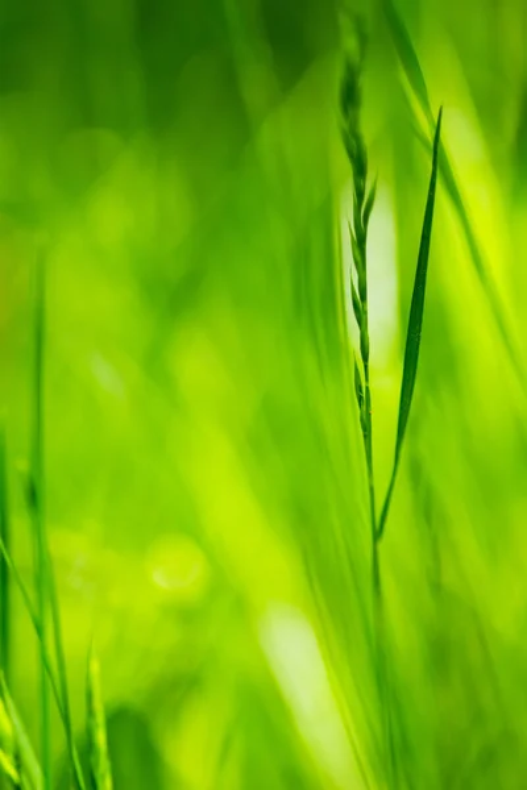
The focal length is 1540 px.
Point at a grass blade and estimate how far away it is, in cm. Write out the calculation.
Pixel: (38, 520)
Edges: (38, 260), (46, 789)
Size in the image = sqrt((46 - 38)^2 + (789 - 260)^2) = 529 px
Actual size: about 12.0 cm
Depth = focal length * actual size / size in the image = 1540 * 12.0 / 529 = 34.9 cm
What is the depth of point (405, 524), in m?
0.430
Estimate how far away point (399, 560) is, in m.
0.425
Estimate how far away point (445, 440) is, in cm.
45.2
